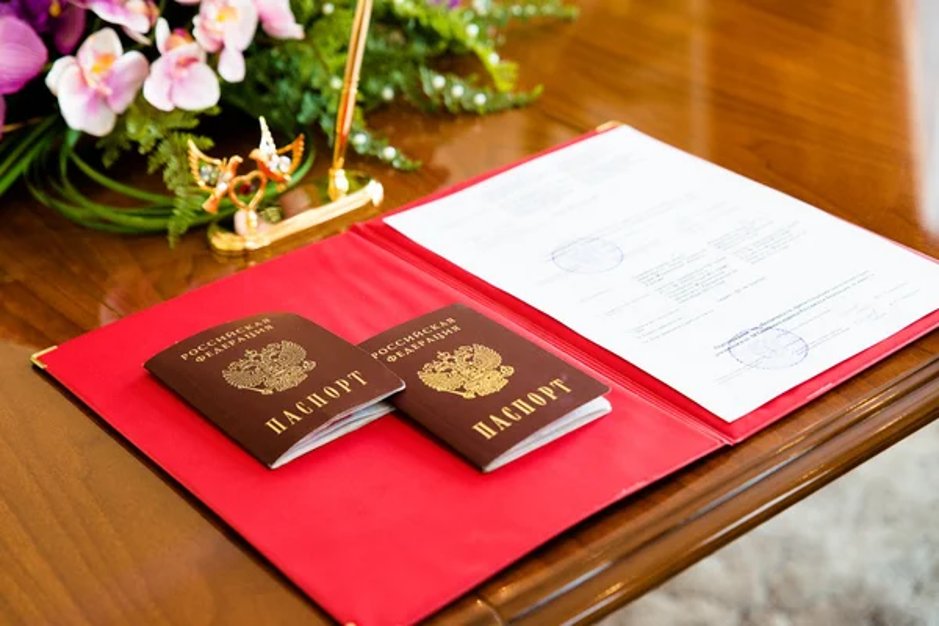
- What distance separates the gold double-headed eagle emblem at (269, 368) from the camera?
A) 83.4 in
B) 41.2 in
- B
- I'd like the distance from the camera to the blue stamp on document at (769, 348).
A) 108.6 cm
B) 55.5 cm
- A
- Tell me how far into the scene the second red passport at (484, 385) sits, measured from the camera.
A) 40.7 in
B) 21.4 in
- A
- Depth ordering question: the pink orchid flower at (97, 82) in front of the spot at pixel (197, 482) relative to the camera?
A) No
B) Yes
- A
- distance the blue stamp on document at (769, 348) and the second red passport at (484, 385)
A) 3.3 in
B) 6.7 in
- B
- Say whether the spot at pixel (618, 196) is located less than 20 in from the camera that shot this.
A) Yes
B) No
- B
